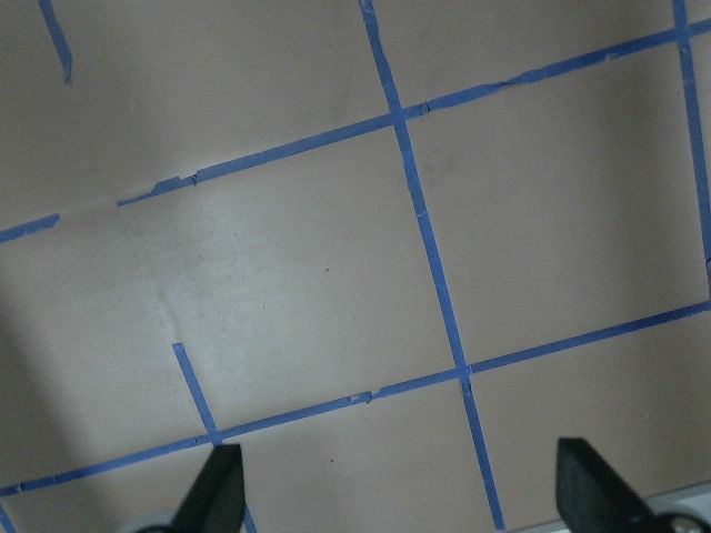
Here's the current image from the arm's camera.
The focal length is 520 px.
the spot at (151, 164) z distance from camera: 0.44 m
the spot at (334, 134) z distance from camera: 0.43 m
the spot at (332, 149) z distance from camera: 0.43 m
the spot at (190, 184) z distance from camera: 0.44 m
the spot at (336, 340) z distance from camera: 0.48 m
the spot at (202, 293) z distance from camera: 0.46 m
